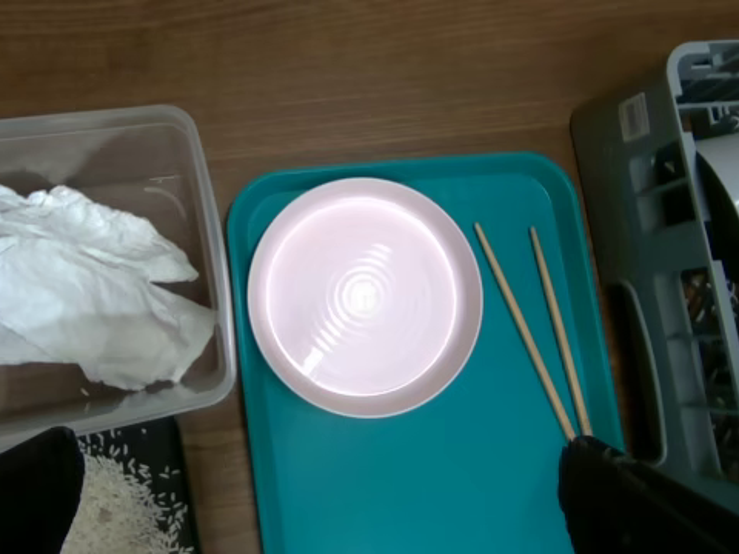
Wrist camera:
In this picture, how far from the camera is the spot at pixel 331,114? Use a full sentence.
The distance between the lens and the spot at pixel 331,114 is 43.1 centimetres.
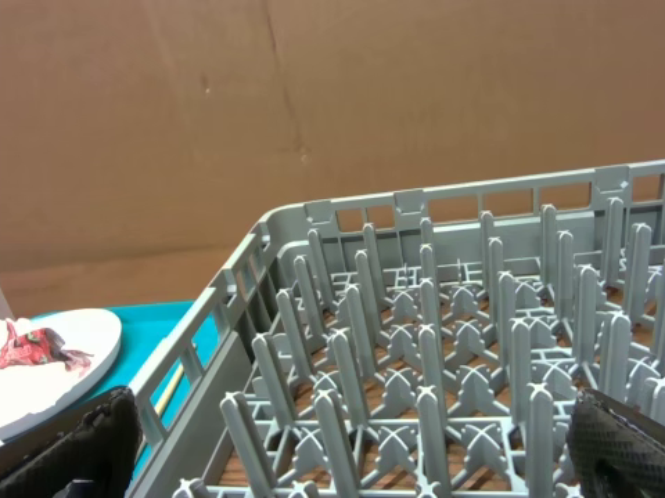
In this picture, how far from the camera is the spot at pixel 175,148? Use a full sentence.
The distance between the lens and the spot at pixel 175,148 is 63.3 centimetres.
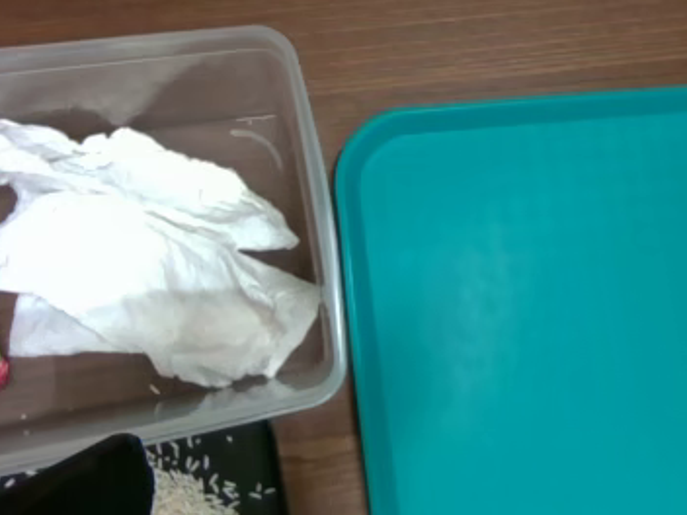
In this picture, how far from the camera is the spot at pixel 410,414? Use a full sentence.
The distance between the lens and the spot at pixel 410,414 is 38.8 centimetres.
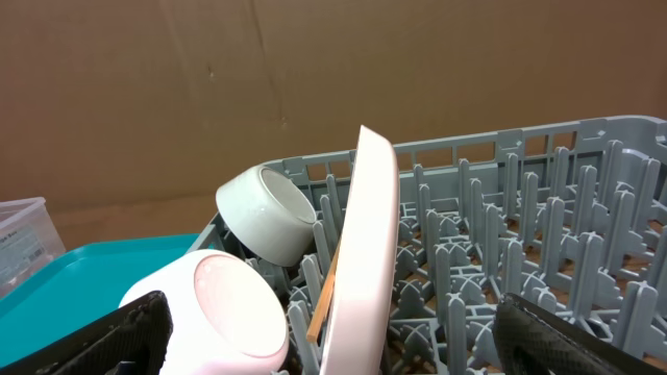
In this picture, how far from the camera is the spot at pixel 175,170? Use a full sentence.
The distance between the lens and the spot at pixel 175,170 is 67.4 centimetres.
